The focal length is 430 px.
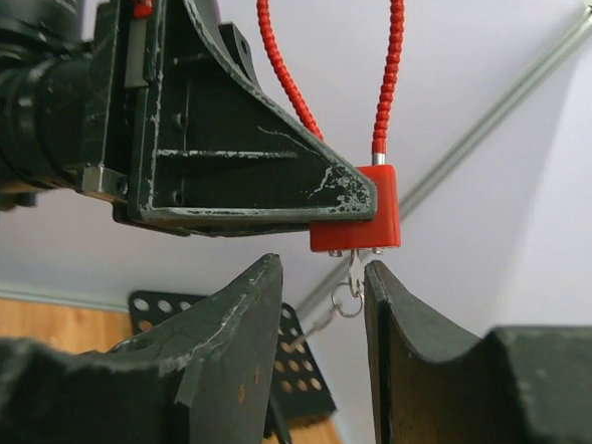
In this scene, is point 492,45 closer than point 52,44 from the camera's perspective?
No

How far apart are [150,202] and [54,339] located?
25.18 inches

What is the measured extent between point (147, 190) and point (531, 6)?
807 mm

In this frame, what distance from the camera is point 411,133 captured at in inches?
32.24

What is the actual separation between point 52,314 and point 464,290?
0.71m

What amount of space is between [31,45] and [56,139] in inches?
2.48

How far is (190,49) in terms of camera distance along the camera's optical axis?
16.7 cm

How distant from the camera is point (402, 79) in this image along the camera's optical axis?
726 millimetres

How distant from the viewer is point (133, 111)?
168mm

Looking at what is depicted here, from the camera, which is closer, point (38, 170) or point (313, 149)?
point (313, 149)

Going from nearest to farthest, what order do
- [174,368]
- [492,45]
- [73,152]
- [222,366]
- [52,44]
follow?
[174,368] < [222,366] < [73,152] < [52,44] < [492,45]

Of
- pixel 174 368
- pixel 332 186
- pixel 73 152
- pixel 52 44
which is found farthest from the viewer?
pixel 52 44

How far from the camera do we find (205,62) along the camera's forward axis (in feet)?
0.53

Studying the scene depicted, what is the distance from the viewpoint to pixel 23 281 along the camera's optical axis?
73.9cm

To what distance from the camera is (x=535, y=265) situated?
0.73 metres

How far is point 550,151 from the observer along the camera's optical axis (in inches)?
30.13

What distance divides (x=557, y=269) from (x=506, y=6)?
460mm

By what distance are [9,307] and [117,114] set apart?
0.65 m

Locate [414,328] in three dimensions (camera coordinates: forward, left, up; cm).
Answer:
(8.0, -2.3, -2.0)

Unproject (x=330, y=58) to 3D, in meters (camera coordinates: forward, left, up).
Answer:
(0.659, -0.054, 0.253)

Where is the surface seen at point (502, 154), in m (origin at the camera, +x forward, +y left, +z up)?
(0.834, -0.418, 0.137)

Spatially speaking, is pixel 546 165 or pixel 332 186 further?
pixel 546 165

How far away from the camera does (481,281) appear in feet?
2.61
